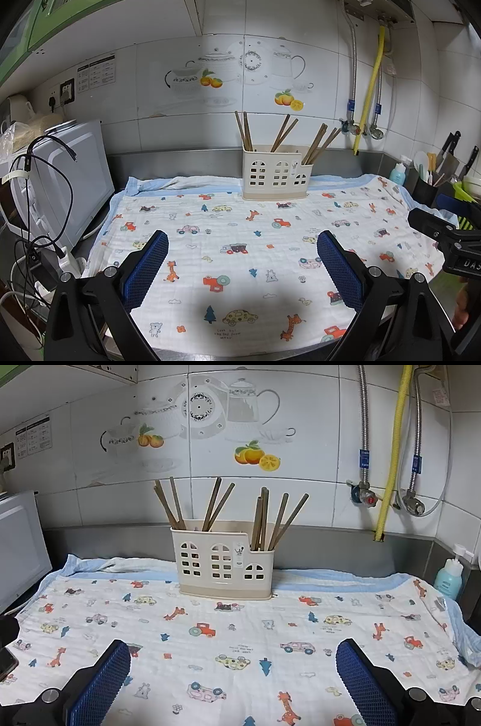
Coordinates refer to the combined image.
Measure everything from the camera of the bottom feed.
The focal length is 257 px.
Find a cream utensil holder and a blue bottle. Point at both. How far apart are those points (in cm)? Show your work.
Cream utensil holder: pixel (222, 564), depth ≈ 48.1 cm
Blue bottle: pixel (449, 576), depth ≈ 40.5 cm
Difference in the image plane ≈ 49.0 cm
Depth difference = 48.1 - 40.5 = 7.6 cm
Total distance = √(difference in the image plane² + depth difference²) = √(49.0² + 7.6²) = 49.6 cm
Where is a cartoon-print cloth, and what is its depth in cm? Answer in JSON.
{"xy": [232, 662], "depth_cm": 36.6}
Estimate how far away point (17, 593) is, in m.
0.481
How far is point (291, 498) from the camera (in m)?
0.553
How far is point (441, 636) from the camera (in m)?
0.367
